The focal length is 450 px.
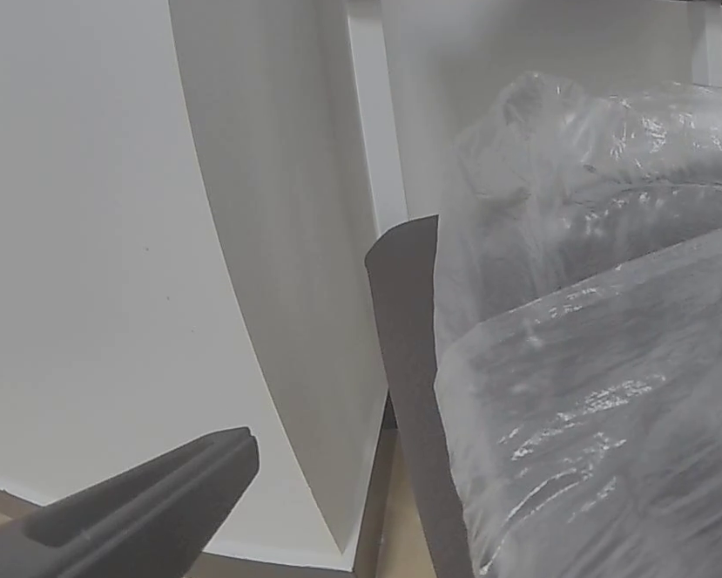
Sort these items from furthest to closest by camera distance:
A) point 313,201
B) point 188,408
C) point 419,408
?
point 313,201 > point 188,408 > point 419,408

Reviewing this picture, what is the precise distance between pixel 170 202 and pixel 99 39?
0.11 metres

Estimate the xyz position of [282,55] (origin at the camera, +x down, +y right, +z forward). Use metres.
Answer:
(-0.202, -0.076, 0.369)

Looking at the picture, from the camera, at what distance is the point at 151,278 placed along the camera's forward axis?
12.16 inches

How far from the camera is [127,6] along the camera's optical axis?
0.718 ft

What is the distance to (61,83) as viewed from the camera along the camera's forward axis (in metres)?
0.25

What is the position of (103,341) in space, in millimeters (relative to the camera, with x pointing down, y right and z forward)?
(46, -208, 352)

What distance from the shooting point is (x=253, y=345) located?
32.0cm

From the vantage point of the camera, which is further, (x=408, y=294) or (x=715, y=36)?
(x=715, y=36)

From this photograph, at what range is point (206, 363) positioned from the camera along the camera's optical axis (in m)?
0.34

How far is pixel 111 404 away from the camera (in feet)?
1.28

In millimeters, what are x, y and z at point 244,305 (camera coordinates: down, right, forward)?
(12, -79, 311)

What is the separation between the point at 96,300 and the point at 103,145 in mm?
123

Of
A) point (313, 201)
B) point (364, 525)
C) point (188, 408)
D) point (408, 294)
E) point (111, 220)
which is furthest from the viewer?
point (364, 525)

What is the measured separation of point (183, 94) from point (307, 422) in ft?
0.92

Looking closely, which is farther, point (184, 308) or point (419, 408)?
point (184, 308)

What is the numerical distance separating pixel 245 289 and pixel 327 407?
18.5 cm

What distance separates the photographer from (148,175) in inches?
10.62

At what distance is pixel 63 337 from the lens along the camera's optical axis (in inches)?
14.27

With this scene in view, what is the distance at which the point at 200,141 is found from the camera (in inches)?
10.21

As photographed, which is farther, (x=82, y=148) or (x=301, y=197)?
(x=301, y=197)

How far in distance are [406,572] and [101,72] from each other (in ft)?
1.92

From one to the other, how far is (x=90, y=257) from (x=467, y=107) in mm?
400
